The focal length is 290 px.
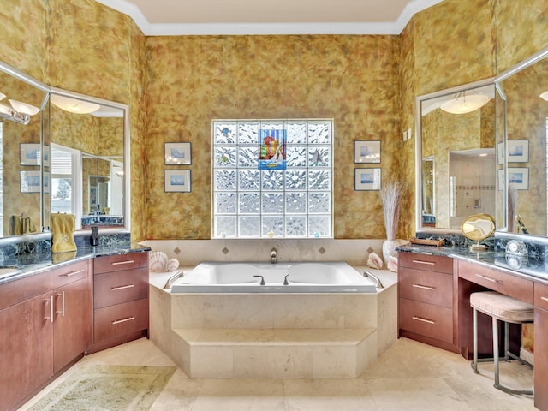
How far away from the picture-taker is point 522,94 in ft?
7.52

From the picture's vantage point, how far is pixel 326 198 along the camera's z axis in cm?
344

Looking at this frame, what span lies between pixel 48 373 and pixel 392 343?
2.56 metres

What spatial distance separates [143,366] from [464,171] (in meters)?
3.20

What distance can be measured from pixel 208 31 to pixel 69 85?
1.55 meters

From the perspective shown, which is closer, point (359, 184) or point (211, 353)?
point (211, 353)

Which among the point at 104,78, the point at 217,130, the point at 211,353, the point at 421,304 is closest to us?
the point at 211,353

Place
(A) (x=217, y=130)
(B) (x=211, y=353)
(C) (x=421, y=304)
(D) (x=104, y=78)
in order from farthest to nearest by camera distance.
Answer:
(A) (x=217, y=130)
(D) (x=104, y=78)
(C) (x=421, y=304)
(B) (x=211, y=353)

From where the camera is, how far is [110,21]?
290 cm

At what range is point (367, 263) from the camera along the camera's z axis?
316 centimetres

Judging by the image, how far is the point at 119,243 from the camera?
2977mm

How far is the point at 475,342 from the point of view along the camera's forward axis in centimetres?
212

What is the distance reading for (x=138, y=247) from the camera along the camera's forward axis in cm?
278

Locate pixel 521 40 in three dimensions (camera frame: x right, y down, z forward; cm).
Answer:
(194, -129, 228)

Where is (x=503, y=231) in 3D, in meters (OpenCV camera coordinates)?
(1.94, 0.22, 2.46)

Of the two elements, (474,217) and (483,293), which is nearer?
(483,293)

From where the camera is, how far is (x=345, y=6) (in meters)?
2.98

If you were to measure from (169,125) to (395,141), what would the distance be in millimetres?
2596

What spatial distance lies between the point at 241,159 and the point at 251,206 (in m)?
0.57

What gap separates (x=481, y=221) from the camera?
2518 mm

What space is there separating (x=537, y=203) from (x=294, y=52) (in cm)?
269

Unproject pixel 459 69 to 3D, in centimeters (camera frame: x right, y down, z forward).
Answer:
(174, -127, 272)
